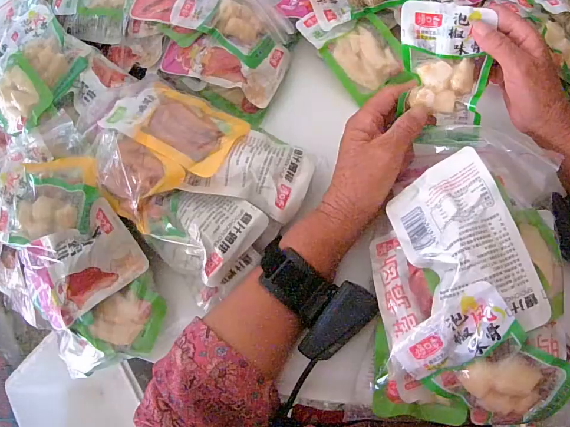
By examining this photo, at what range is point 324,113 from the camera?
1.298ft

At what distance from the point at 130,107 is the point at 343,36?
23.7 centimetres

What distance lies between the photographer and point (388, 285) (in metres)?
0.26

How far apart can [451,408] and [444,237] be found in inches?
5.27

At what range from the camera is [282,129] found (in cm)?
37.9

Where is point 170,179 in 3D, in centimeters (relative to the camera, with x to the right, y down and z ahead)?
(-9.7, -2.6, 29.3)

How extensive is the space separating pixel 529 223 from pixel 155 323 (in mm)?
338

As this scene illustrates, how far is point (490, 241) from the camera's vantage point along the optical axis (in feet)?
0.68

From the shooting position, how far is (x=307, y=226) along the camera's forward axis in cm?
28.1

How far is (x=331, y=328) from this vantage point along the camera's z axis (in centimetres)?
27.4

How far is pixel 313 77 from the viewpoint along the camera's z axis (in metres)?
0.42

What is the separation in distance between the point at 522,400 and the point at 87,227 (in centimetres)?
37.3

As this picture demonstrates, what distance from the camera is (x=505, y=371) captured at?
185 millimetres

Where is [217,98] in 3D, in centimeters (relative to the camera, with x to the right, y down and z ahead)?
(-7.8, -12.3, 38.1)

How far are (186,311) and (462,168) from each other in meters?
0.28

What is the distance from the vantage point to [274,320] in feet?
0.89

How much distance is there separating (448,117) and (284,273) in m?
0.19

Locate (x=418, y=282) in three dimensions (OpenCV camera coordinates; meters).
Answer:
(0.097, 0.053, 0.251)
